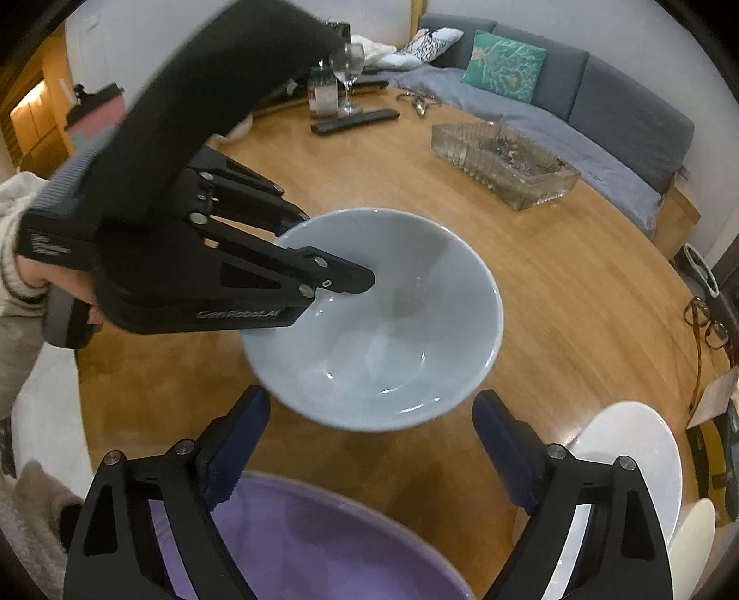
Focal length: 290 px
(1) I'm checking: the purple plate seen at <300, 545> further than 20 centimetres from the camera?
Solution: nope
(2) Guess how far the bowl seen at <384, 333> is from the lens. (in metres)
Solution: 0.167 metres
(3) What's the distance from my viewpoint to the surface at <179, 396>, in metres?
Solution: 0.152 metres
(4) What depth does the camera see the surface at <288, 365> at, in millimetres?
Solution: 123 millimetres
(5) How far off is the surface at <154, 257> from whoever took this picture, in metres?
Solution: 0.064 metres
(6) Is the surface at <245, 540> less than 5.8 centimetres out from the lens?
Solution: nope
